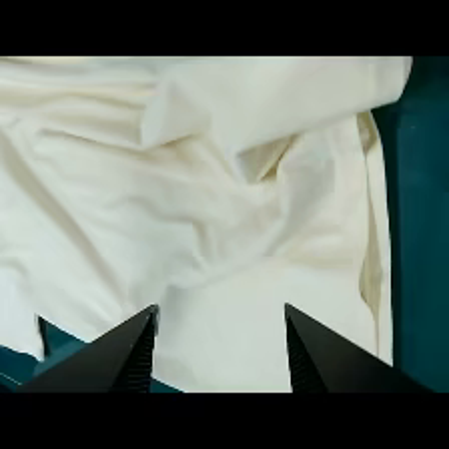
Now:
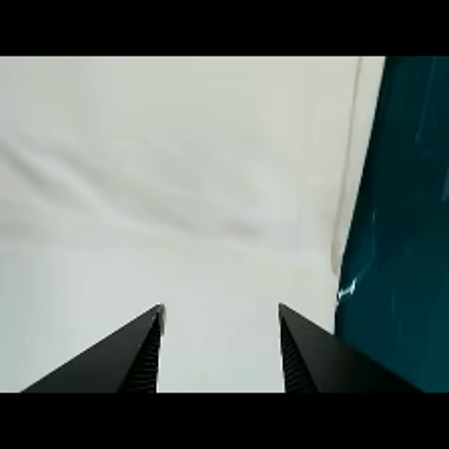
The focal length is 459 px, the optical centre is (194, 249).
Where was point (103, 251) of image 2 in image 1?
[235, 242]
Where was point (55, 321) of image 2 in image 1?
[189, 302]
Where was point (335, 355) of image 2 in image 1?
on the gripper
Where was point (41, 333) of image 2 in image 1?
[177, 312]
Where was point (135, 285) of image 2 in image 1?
[259, 273]
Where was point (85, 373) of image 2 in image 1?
on the gripper
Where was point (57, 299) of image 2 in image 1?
[193, 283]
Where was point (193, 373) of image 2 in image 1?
hidden
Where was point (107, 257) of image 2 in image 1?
[238, 247]
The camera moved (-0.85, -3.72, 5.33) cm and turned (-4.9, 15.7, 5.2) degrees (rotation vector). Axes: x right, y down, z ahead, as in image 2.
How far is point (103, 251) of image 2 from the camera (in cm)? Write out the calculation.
Match in image 1: (235, 242)
Lens distortion: small
Corrected for the turn = (235, 242) rotated by (4.9, -15.7, -5.2) degrees = (105, 204)
Parallax in y = 204 - 251 = -47 px
Pixels from centre = 204 - 249 = -45 px
Depth = (focal length · move down - pixels from centre · move ahead) / parallax = (459 · (-3.72) - (-45) · 5.33) / (-47) = (-1707.48 - (-239.85)) / (-47) = -1467.63 / (-47) = 31.2 cm
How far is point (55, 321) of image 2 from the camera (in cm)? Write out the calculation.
Match in image 1: (189, 302)
Lens distortion: small
Corrected for the turn = (189, 302) rotated by (4.9, -15.7, -5.2) degrees = (63, 270)
Parallax in y = 270 - 321 = -51 px
Pixels from centre = 270 - 249 = 21 px
Depth = (focal length · move down - pixels from centre · move ahead) / parallax = (459 · (-3.72) - 21 · 5.33) / (-51) = (-1707.48 - 111.93) / (-51) = -1819.41 / (-51) = 35.7 cm
